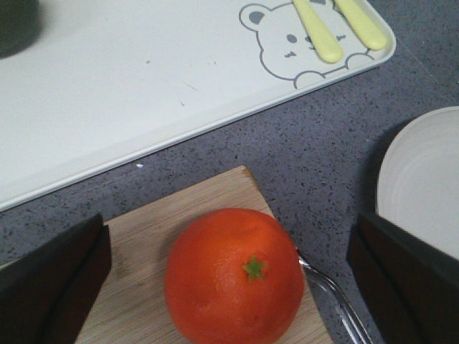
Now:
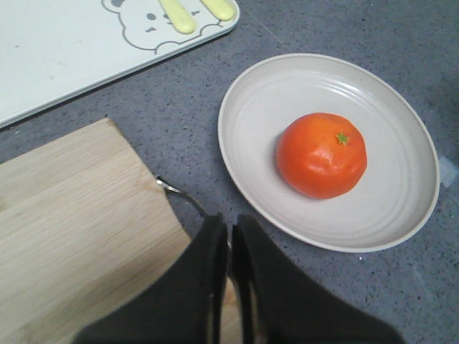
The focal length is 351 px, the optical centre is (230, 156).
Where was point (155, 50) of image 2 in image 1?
[294, 81]
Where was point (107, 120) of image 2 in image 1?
[243, 168]
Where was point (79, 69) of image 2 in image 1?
[210, 97]
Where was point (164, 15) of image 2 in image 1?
[306, 38]
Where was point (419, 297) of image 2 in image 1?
out of view
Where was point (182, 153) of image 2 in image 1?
[320, 217]
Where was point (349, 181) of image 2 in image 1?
out of view
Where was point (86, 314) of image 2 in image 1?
out of view
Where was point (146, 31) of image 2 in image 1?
[285, 56]
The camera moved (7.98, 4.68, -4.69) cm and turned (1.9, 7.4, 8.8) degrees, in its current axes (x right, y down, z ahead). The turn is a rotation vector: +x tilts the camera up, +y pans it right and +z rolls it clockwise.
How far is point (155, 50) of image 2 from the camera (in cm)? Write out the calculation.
In image 1: (294, 81)
Lens distortion: small
With the camera's turn undone = (294, 81) rotated by (-1.9, -7.4, -8.8) degrees = (237, 89)
Disparity in x = 237 - 155 = 82 px
Pixels from centre = 237 - 230 = 7 px
Depth = (focal length * move right - pixels from centre * move ahead) / disparity = (351 * 7.98 - 7 * (-4.69)) / 82 = (2800.98 - (-32.83)) / 82 = 2833.81 / 82 = 34.6 cm
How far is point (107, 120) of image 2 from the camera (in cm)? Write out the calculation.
In image 1: (243, 168)
Lens distortion: small
With the camera's turn undone = (243, 168) rotated by (-1.9, -7.4, -8.8) degrees = (200, 181)
Disparity in x = 200 - 107 = 93 px
Pixels from centre = 200 - 230 = -30 px
Depth = (focal length * move right - pixels from centre * move ahead) / disparity = (351 * 7.98 - (-30) * (-4.69)) / 93 = (2800.98 - 140.7) / 93 = 2660.28 / 93 = 28.6 cm
